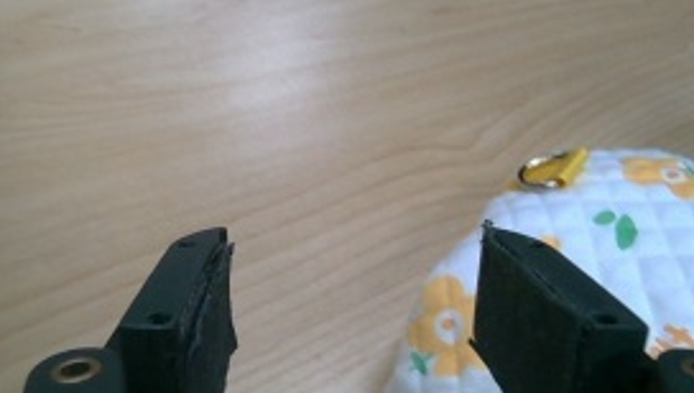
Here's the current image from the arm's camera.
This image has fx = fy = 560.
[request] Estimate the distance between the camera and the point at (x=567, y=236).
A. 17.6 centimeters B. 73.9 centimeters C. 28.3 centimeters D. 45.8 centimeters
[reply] A.
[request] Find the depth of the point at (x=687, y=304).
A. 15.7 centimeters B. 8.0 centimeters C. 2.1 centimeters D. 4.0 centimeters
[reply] A.
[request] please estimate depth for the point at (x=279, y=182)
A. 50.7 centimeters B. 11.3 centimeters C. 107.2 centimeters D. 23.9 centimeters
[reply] D.
